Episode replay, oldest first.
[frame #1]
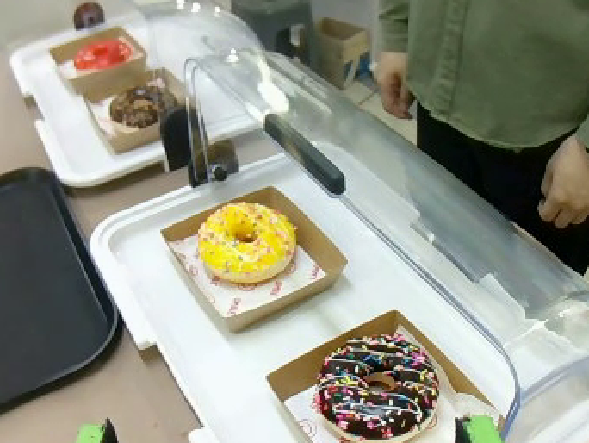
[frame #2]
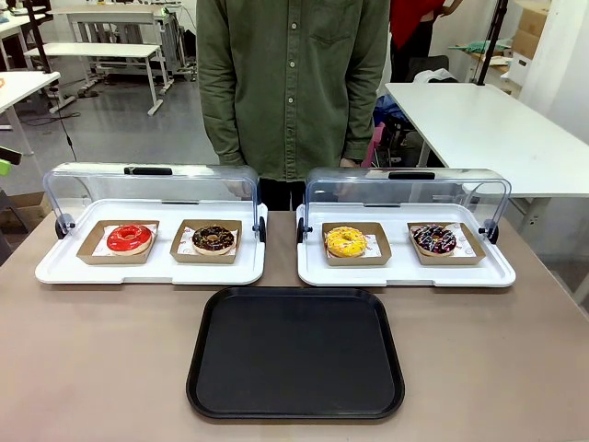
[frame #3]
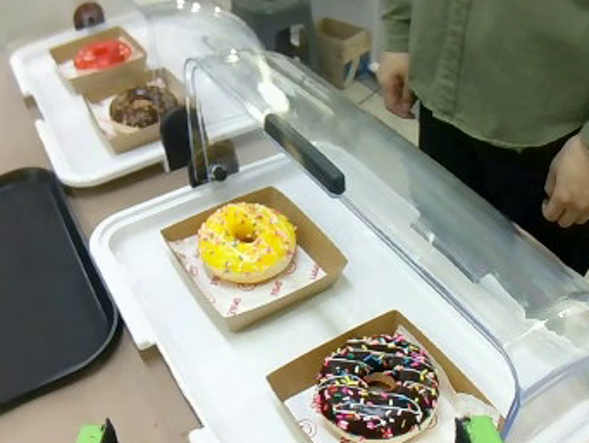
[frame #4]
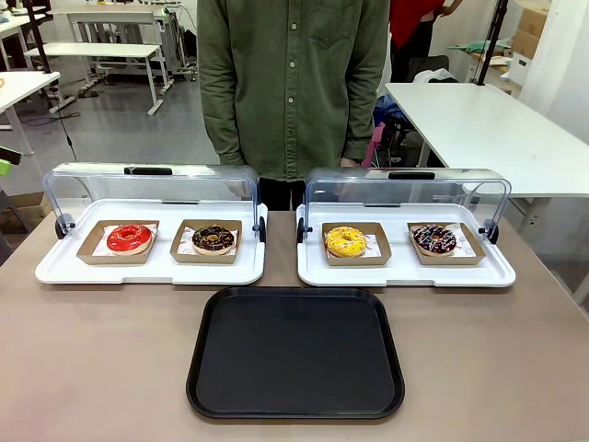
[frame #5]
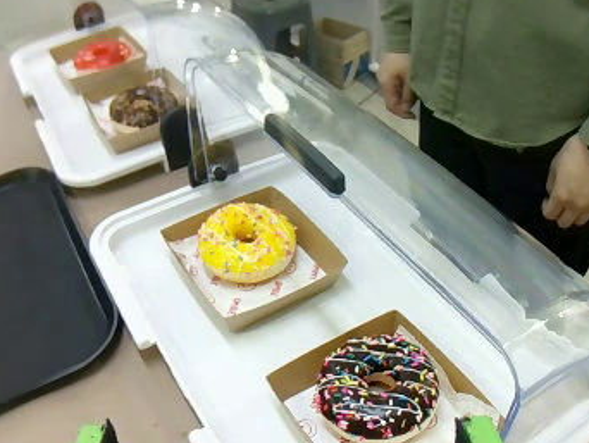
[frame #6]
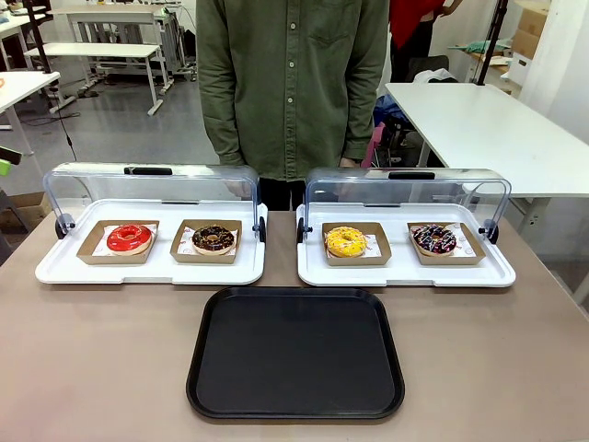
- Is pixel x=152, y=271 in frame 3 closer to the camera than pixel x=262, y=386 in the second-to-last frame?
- No
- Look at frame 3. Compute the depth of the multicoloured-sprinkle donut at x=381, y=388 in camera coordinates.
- 17.6 inches
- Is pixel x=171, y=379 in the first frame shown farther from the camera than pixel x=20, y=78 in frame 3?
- No
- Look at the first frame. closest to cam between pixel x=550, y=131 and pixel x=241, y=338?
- Pixel x=241, y=338
